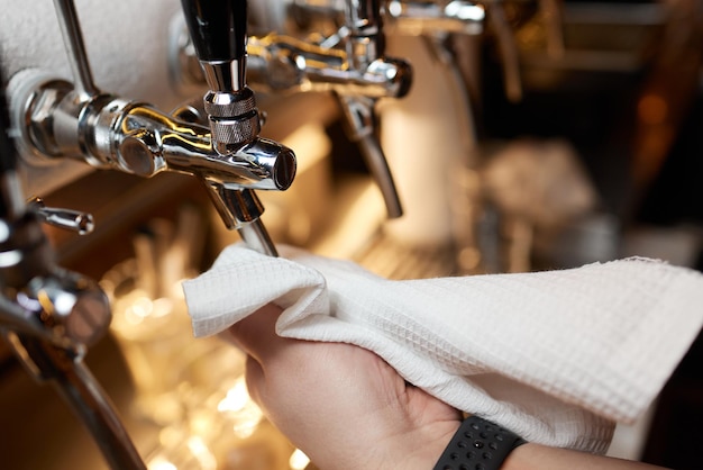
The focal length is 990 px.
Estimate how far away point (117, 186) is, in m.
0.712
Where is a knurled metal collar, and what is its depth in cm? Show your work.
Position in the image: (230, 104)
Endpoints: (204, 106), (255, 101)
Span in pixels = sqrt((255 - 204)^2 + (106 - 101)^2) = 51 px
True span: about 2.5 cm
Depth = focal length * true span / span in pixels = 990 * 2.5 / 51 = 48.5 cm
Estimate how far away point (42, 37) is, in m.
0.613
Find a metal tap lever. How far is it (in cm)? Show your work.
Position in the image: (63, 217)
Endpoints: (28, 205), (93, 227)
Span in pixels = sqrt((93 - 28)^2 + (227 - 205)^2) = 69 px
True span: about 3.6 cm
Depth = focal length * true span / span in pixels = 990 * 3.6 / 69 = 51.7 cm
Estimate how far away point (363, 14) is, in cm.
62.8
